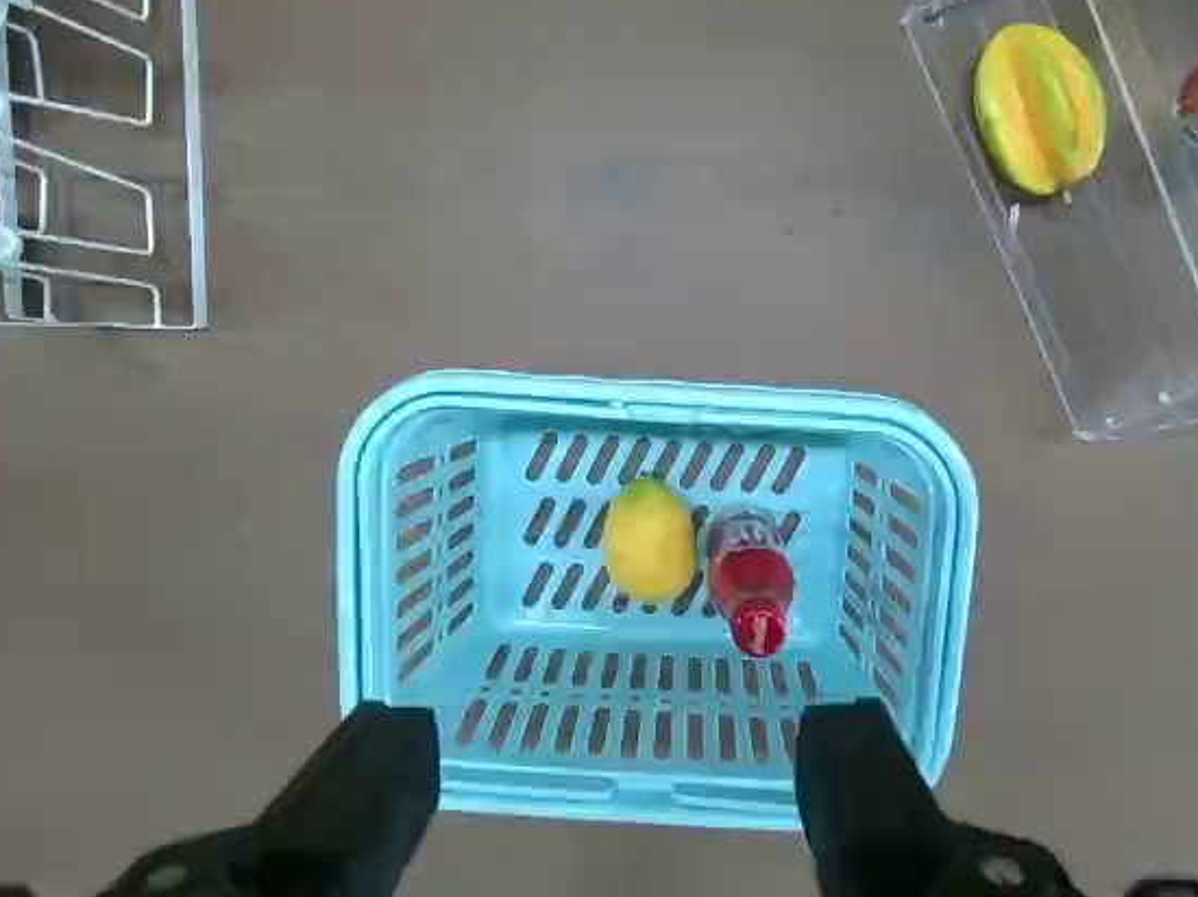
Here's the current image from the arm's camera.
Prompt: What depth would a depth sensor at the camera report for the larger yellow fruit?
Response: Close to 50.1 cm.

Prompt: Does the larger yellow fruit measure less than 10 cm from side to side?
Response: Yes.

